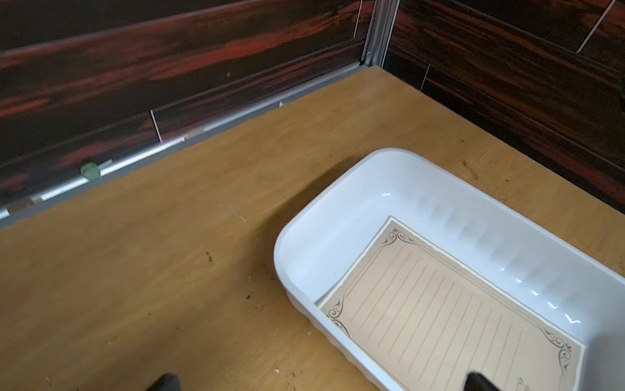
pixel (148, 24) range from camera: 36.9 cm
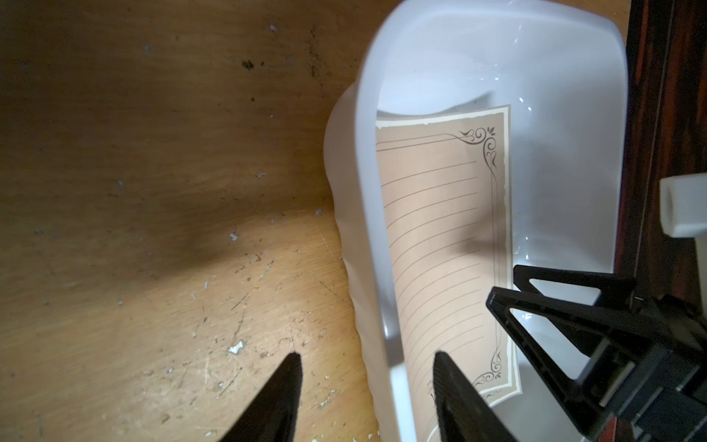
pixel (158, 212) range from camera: 10.8 cm
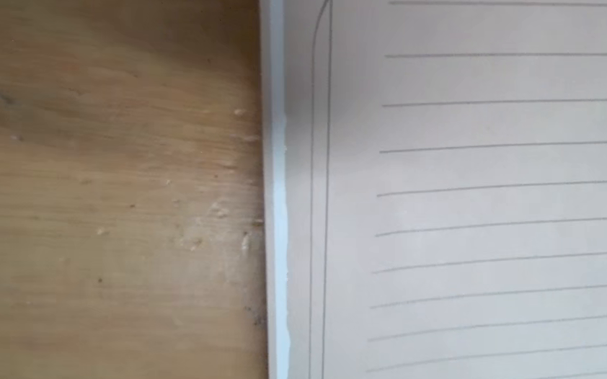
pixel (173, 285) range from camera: 14.4 cm
